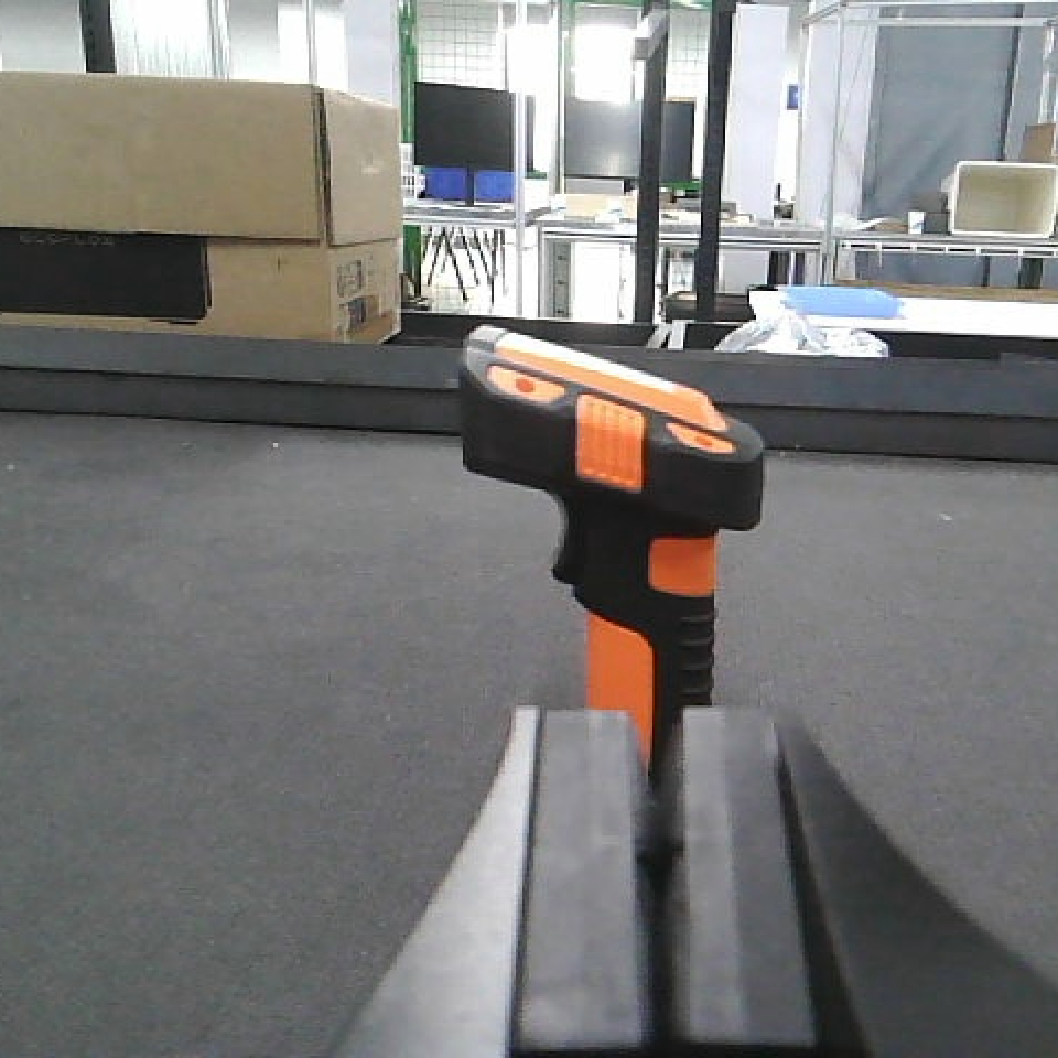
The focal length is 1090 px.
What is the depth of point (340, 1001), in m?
0.326
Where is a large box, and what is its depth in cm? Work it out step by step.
Position in the image: (122, 203)
Opposite edges: (167, 329), (179, 81)
Size in the image = sqrt((179 - 167)^2 + (329 - 81)^2) = 248 px
Real size: about 21.7 cm
Depth = focal length * real size / size in the image = 1090 * 21.7 / 248 = 95.4 cm
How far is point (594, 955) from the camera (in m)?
0.082
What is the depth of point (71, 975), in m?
0.332
